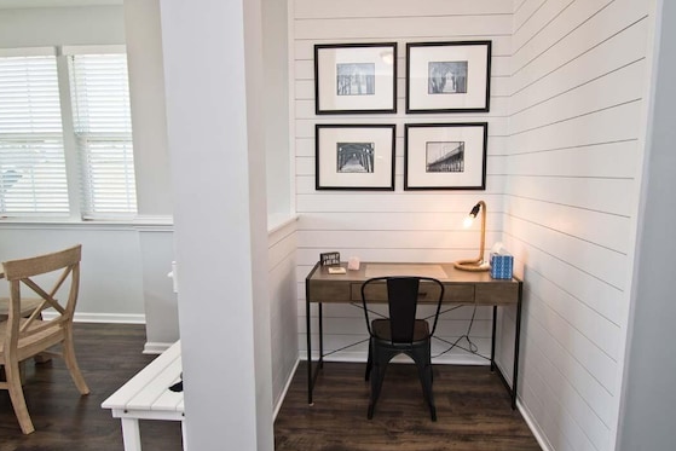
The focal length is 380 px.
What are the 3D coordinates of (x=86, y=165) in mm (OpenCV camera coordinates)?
(-2332, -562, 3664)

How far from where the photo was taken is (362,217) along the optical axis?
8.96ft

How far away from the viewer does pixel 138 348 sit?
312cm

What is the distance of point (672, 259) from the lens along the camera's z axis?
3.92 feet

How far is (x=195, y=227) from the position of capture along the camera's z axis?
134 centimetres

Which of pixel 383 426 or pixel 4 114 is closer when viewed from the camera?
pixel 383 426

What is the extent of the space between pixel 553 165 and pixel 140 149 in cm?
281

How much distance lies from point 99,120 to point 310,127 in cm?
219

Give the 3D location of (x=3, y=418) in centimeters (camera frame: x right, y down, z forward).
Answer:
(-190, 110, 225)

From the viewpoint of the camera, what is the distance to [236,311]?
4.45 feet

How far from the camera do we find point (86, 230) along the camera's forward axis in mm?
3644

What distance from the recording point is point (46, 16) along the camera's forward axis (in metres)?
3.53

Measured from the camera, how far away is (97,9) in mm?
3477

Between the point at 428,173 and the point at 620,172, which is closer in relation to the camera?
the point at 620,172

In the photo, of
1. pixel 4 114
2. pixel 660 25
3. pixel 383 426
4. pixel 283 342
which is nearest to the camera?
pixel 660 25

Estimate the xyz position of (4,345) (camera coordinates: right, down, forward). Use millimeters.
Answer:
(-1768, 637, 2104)

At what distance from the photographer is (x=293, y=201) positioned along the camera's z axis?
2756mm

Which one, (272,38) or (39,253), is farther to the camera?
(39,253)

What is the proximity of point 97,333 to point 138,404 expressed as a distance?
7.09ft

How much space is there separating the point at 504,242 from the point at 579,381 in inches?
45.7

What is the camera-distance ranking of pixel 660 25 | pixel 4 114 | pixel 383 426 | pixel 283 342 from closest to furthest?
1. pixel 660 25
2. pixel 383 426
3. pixel 283 342
4. pixel 4 114

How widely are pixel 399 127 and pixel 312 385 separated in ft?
5.88

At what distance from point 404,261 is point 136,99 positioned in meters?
2.31
